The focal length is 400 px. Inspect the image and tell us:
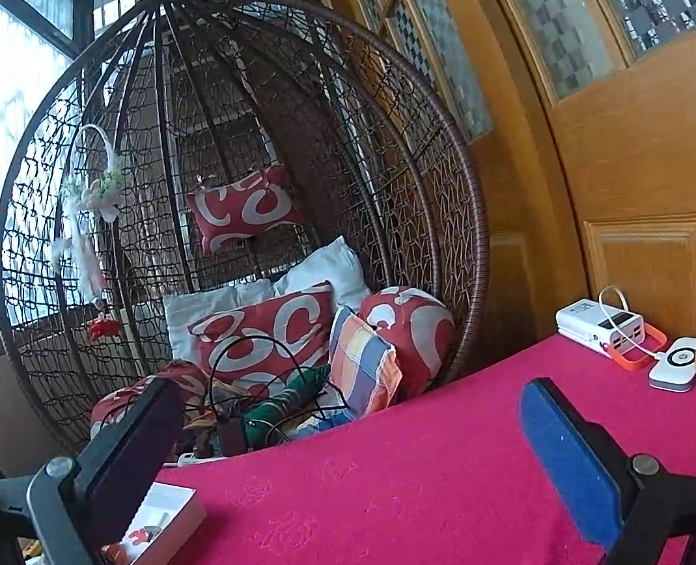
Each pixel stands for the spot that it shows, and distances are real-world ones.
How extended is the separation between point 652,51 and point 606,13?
8.2 cm

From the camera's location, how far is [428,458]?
41.5 centimetres

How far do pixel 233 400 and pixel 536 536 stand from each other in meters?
0.72

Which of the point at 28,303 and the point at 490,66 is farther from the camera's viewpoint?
the point at 28,303

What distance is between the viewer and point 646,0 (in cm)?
28.0

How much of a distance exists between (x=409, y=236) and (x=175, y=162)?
2.280 feet

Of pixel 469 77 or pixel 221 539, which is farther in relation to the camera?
pixel 469 77

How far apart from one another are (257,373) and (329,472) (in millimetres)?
508

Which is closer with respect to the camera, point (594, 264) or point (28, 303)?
point (594, 264)

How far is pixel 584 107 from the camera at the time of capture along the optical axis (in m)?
0.47

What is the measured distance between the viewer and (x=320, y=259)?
3.584 ft

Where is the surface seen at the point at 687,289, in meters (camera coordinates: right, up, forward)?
(0.428, -0.016, 0.373)

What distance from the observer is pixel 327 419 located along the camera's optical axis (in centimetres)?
64.9

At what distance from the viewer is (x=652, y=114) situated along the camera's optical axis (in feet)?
1.14

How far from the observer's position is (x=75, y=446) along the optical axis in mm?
551

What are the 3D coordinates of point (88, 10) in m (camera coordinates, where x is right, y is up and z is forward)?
(-1.388, 1.417, 1.420)

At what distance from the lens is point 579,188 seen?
1.788ft
